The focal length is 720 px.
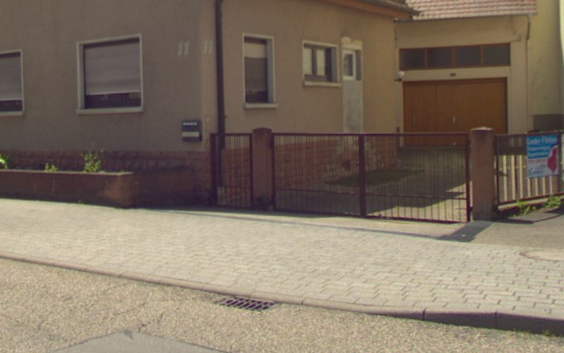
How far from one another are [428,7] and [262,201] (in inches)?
631

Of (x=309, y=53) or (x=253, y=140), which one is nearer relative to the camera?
(x=253, y=140)

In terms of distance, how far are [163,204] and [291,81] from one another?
4629 mm

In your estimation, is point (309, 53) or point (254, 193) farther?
point (309, 53)

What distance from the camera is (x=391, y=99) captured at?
20344 mm

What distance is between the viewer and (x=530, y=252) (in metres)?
8.04

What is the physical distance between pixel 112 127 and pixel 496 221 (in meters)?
7.19

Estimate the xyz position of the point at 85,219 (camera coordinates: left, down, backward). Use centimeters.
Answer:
(291, 63, -1050)

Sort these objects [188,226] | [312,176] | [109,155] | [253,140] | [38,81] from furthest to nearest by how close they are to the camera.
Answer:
[312,176], [38,81], [109,155], [253,140], [188,226]

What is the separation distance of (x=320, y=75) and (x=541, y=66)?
11888 mm

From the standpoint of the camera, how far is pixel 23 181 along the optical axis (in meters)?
12.4

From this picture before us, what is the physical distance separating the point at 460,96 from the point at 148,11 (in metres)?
16.3

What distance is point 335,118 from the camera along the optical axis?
57.1ft

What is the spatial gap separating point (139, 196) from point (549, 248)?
6.14m

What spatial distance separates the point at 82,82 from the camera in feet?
47.1

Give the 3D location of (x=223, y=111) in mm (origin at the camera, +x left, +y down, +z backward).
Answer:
(1082, -1164, -13216)

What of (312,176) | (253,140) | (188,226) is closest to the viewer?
(188,226)

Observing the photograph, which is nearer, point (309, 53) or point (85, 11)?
point (85, 11)

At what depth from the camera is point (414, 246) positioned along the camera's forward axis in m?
8.71

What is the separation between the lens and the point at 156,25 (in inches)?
520

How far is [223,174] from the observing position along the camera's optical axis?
1325cm

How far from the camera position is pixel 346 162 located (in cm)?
1792

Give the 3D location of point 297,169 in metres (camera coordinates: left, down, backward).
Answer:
(-0.29, -0.16, -15.83)
